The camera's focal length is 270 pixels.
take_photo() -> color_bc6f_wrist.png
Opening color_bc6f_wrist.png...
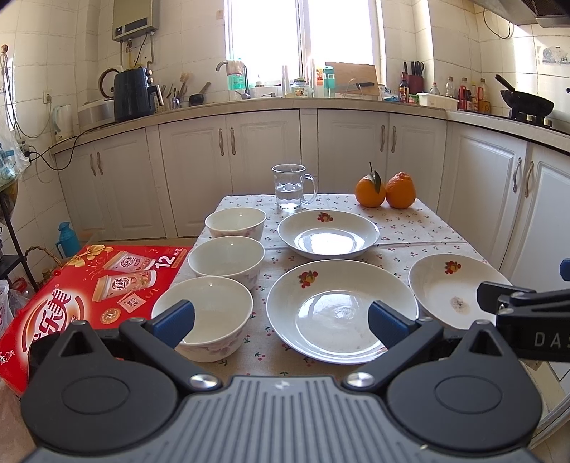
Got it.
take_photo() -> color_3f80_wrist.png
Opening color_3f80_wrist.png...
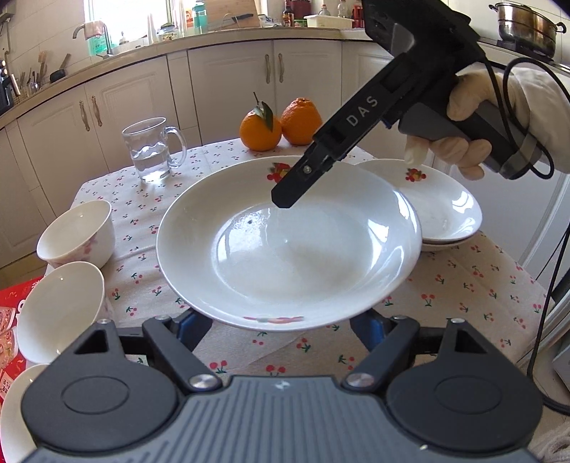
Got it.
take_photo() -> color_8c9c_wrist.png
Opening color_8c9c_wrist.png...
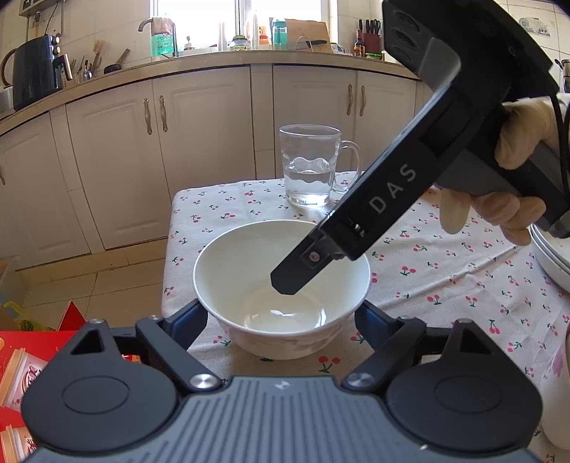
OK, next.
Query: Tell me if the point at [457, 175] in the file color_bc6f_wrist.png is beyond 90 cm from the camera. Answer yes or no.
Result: Yes
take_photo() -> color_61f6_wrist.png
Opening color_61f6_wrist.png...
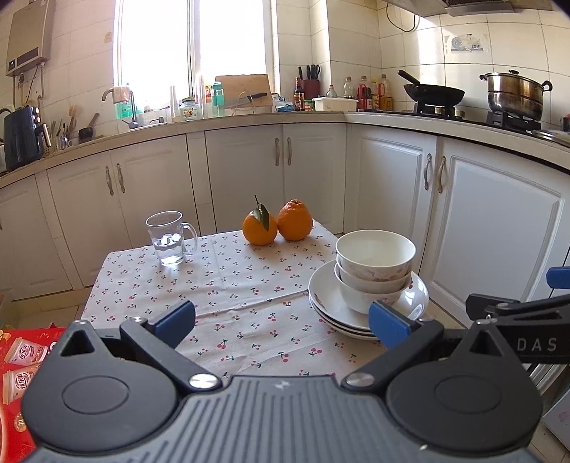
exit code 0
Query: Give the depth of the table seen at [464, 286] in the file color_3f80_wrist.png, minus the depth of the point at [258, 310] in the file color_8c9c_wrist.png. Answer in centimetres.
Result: 4.3 cm
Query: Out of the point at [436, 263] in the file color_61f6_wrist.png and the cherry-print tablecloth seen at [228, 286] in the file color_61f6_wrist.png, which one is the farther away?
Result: The point at [436, 263] in the file color_61f6_wrist.png
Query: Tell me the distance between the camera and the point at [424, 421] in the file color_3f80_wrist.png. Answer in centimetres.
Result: 4.1 cm
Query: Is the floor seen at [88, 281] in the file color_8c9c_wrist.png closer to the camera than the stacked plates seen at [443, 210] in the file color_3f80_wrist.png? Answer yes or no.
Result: No
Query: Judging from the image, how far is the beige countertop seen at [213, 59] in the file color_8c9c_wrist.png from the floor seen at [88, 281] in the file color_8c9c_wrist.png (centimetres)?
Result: 110.4 cm
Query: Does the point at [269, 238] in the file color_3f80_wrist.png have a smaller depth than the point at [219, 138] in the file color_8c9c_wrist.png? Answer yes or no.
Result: Yes
